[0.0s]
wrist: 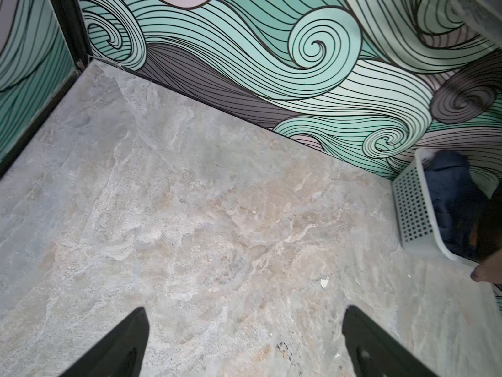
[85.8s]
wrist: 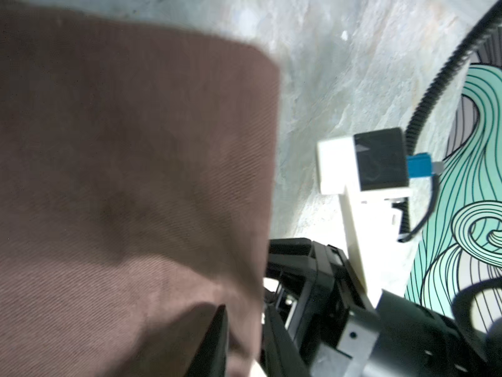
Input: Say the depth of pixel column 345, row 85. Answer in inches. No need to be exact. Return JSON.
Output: {"answer_in": 9}
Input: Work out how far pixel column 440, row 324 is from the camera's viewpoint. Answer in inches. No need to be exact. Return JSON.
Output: {"answer_in": 5}
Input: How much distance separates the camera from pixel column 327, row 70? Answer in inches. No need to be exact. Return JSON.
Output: {"answer_in": 8}
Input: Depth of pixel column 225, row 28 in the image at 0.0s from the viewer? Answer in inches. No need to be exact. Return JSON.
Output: {"answer_in": 16}
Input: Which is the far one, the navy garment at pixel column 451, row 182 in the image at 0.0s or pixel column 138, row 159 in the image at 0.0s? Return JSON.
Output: {"answer": "navy garment at pixel column 451, row 182 in the image at 0.0s"}
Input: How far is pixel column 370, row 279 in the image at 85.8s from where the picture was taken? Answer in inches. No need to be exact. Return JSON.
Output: {"answer_in": 5}
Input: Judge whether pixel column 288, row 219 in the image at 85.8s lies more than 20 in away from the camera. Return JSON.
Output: {"answer": false}
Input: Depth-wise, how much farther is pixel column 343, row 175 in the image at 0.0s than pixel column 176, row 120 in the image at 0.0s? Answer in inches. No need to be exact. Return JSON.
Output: {"answer_in": 5}
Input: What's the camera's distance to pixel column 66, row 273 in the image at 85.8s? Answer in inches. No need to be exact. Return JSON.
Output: {"answer_in": 3}
